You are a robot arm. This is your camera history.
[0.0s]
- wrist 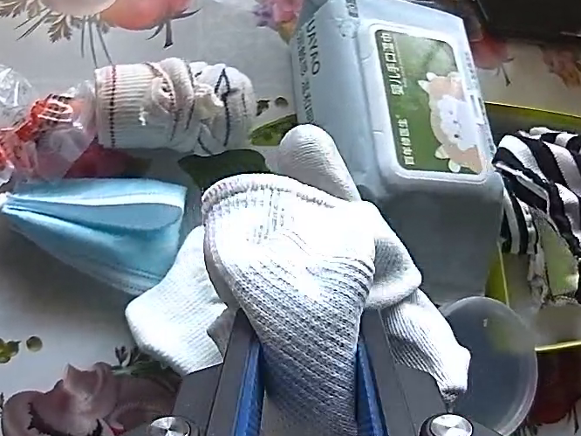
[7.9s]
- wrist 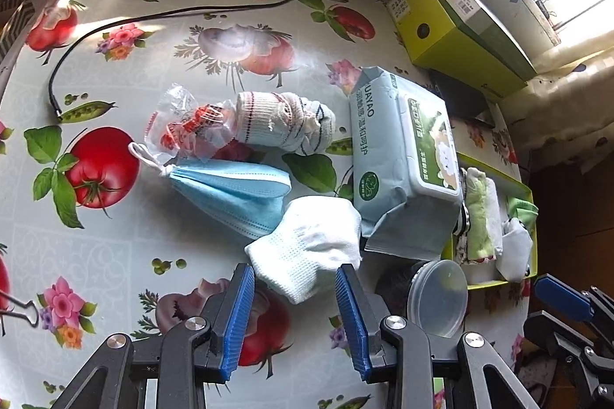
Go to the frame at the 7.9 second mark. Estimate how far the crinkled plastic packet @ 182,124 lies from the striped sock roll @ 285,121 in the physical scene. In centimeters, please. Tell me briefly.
roughly 7.5 cm

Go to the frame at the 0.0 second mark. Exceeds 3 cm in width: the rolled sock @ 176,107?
yes

